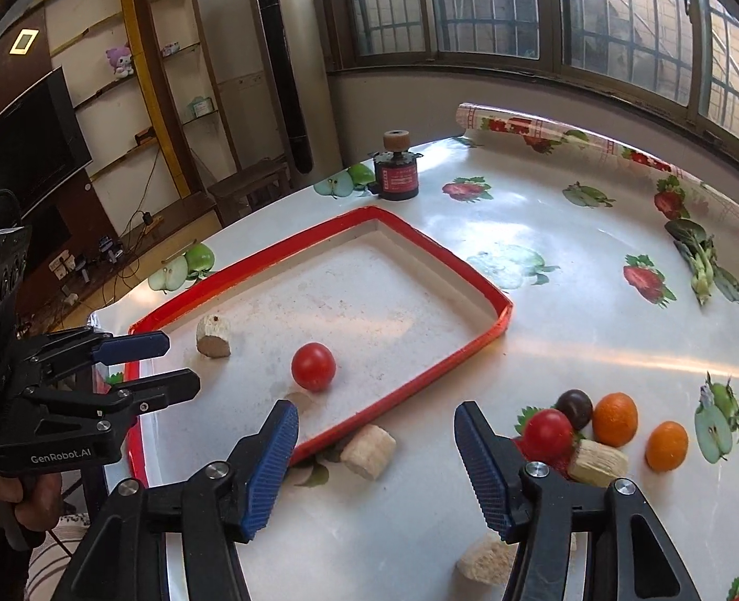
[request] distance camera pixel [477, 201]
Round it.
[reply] Approximately 39 cm.
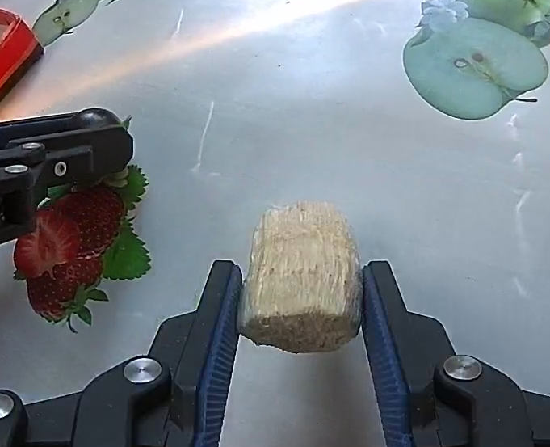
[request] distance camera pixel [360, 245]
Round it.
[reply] Approximately 16 cm.
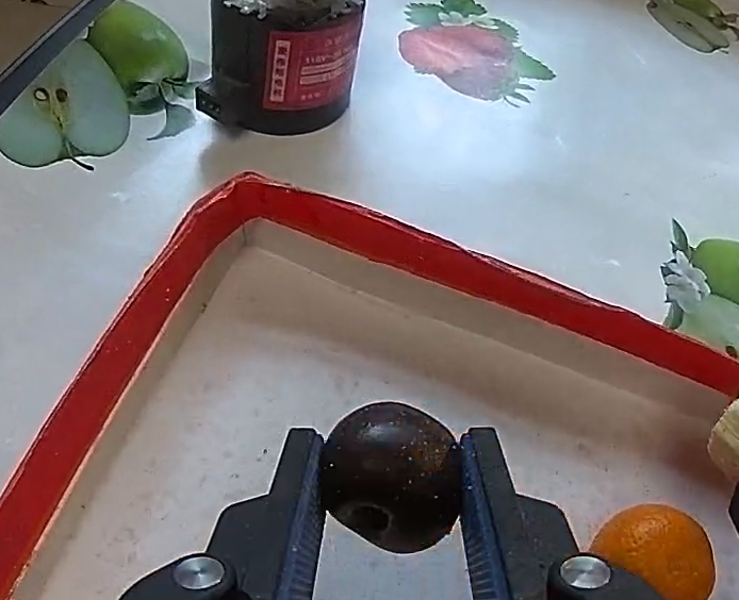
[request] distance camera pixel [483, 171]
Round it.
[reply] Approximately 25 cm.
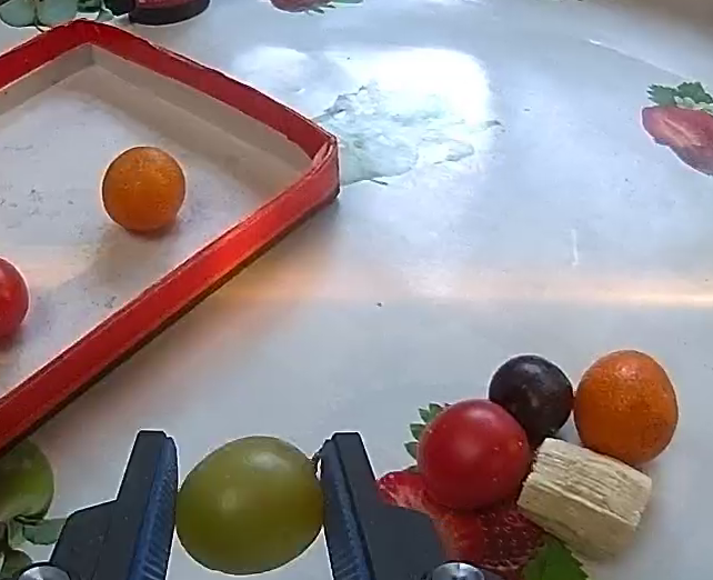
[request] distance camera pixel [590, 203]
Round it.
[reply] Approximately 29 cm.
